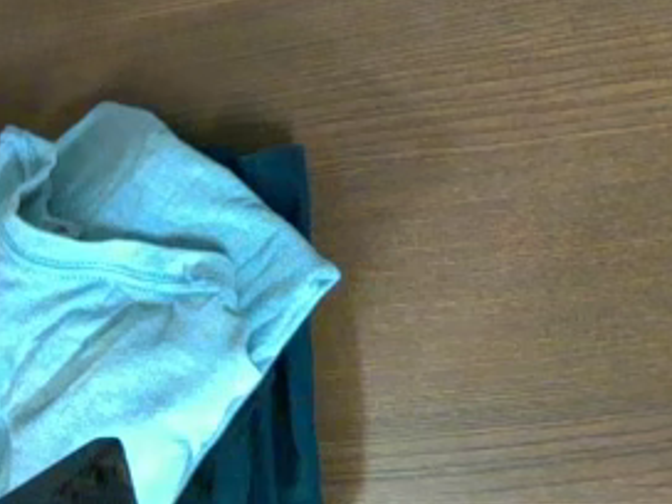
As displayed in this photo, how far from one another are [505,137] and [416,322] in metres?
0.106

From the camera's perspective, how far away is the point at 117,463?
10.0 cm

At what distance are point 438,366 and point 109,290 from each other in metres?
0.162

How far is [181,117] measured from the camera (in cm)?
47.2

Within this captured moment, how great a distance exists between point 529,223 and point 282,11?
0.591 feet

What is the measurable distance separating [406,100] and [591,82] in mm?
96

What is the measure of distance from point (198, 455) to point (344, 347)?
10.3 centimetres

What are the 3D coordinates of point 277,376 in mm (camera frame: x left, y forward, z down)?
(27, 415, 62)

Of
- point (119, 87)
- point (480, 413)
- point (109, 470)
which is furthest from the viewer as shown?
point (119, 87)

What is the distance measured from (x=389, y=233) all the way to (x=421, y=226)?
18 mm

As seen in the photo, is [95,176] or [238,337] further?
[95,176]

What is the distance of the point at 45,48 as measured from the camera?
51.3 cm

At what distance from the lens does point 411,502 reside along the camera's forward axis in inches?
16.67

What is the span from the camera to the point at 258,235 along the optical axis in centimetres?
37.4

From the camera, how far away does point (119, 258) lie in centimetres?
37.6

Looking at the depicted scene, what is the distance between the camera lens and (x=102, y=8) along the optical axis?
49.4 centimetres

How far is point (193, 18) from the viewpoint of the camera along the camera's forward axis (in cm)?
46.7

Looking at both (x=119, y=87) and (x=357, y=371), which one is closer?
(x=357, y=371)

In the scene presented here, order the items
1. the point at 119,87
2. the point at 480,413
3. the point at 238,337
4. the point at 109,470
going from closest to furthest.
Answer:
the point at 109,470 < the point at 238,337 < the point at 480,413 < the point at 119,87

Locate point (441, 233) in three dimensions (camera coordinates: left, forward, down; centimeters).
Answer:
(-5.5, 40.9, -1.0)

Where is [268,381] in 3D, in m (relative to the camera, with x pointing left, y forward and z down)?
(0.031, 0.407, 0.063)

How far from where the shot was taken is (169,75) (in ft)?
1.558

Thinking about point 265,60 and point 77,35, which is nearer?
point 265,60
